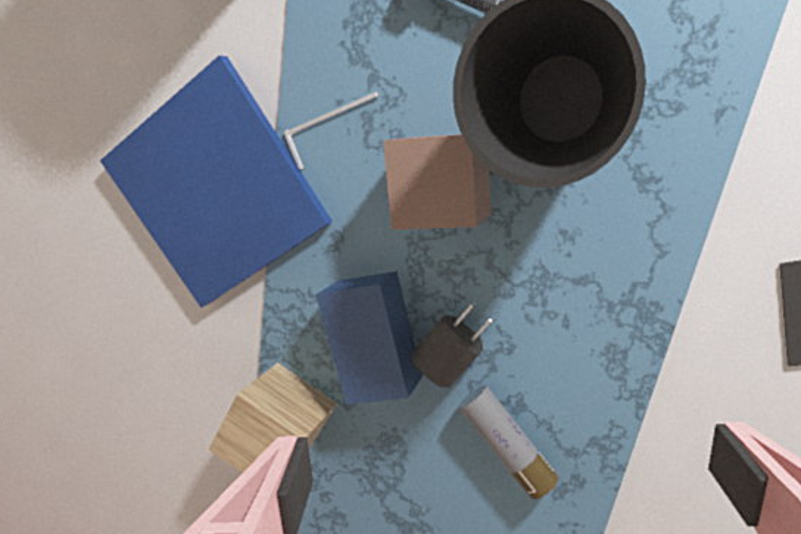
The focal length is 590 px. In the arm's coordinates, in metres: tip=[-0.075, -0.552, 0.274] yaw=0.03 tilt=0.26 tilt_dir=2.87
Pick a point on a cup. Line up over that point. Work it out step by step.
Cup: pixel (549, 86)
Going straight down, the gripper lands at: (563, 244)
Error right in the image ≈ -0.009 m
Error up in the image ≈ 0.079 m
Image right, in the arm's axes = (cos(yaw), sin(yaw)) = (cos(0.03), sin(0.03)) = (1.000, 0.030)
Image up, in the arm's axes = (-sin(yaw), cos(yaw)) = (-0.030, 1.000)
Move = error right × image right + error up × image up = -0.009 × (1.000, 0.030) + 0.079 × (-0.030, 1.000) = (-0.011, 0.079) m
Target = tip + move = (-0.075, -0.552) + (-0.011, 0.079) = (-0.086, -0.473) m
Length of the move = √((-0.011)² + 0.079²) = 0.080 m
Lined up already (within 0.02 m)? 0.080 ≥ 0.02, so no
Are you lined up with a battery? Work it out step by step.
Battery: pixel (508, 442)
Going straight down, the gripper lands at: (563, 244)
Error right in the image ≈ -0.026 m
Error up in the image ≈ -0.110 m
Image right, in the arm's axes = (cos(yaw), sin(yaw)) = (cos(0.03), sin(0.03)) = (1.000, 0.030)
Image up, in the arm's axes = (-sin(yaw), cos(yaw)) = (-0.030, 1.000)
Move = error right × image right + error up × image up = -0.026 × (1.000, 0.030) + (-0.110) × (-0.030, 1.000) = (-0.023, -0.111) m
Target = tip + move = (-0.075, -0.552) + (-0.023, -0.111) = (-0.098, -0.663) m
Length of the move = √((-0.023)² + (-0.111)²) = 0.113 m
Lined up (within 0.02 m)? 0.113 ≥ 0.02, so no
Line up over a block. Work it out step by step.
Block: pixel (435, 183)
Going straight down, the gripper lands at: (563, 244)
Error right in the image ≈ -0.058 m
Error up in the image ≈ 0.037 m
Image right, in the arm's axes = (cos(yaw), sin(yaw)) = (cos(0.03), sin(0.03)) = (1.000, 0.030)
Image up, in the arm's axes = (-sin(yaw), cos(yaw)) = (-0.030, 1.000)
Move = error right × image right + error up × image up = -0.058 × (1.000, 0.030) + 0.037 × (-0.030, 1.000) = (-0.059, 0.035) m
Target = tip + move = (-0.075, -0.552) + (-0.059, 0.035) = (-0.134, -0.517) m
Length of the move = √((-0.059)² + 0.035²) = 0.069 m
Lined up already (within 0.02 m)? 0.069 ≥ 0.02, so no
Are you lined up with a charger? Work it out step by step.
Charger: pixel (448, 349)
Going straight down, the gripper lands at: (563, 244)
Error right in the image ≈ -0.060 m
Error up in the image ≈ -0.054 m
Image right, in the arm's axes = (cos(yaw), sin(yaw)) = (cos(0.03), sin(0.03)) = (1.000, 0.030)
Image up, in the arm's axes = (-sin(yaw), cos(yaw)) = (-0.030, 1.000)
Move = error right × image right + error up × image up = -0.060 × (1.000, 0.030) + (-0.054) × (-0.030, 1.000) = (-0.058, -0.056) m
Target = tip + move = (-0.075, -0.552) + (-0.058, -0.056) = (-0.133, -0.608) m
Length of the move = √((-0.058)² + (-0.056)²) = 0.081 m
Lined up (within 0.02 m)? 0.081 ≥ 0.02, so no
